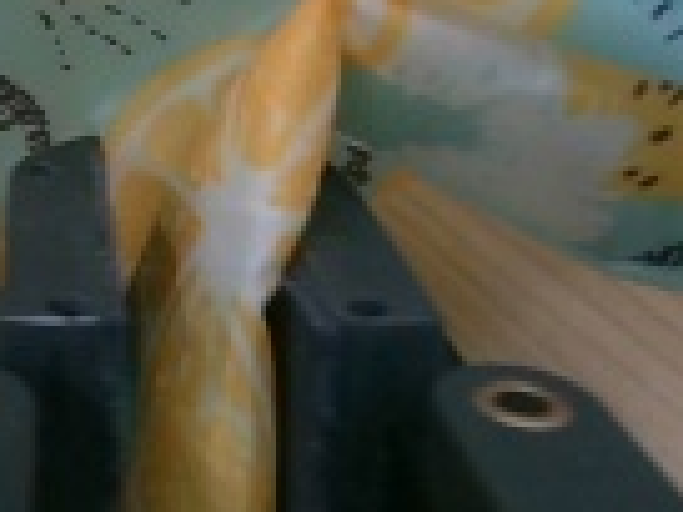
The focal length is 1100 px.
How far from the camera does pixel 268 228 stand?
0.281ft

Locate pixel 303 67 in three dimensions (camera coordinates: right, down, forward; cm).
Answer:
(-0.3, -1.5, 8.8)

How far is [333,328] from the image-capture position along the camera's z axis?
0.254 feet

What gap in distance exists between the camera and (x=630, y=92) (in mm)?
96

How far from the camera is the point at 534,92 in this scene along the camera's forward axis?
9.5 centimetres

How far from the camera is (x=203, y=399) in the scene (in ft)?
0.275

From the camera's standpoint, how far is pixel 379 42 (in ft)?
0.299

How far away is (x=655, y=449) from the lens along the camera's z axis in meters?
0.151

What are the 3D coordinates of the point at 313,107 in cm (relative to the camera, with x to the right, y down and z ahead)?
(-0.2, -1.2, 8.8)

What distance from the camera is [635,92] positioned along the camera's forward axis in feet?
0.314

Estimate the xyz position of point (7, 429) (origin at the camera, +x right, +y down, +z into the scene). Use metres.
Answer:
(-0.020, 0.011, 0.065)

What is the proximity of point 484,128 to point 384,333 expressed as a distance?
0.089ft

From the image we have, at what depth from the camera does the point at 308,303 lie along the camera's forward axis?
0.080 meters
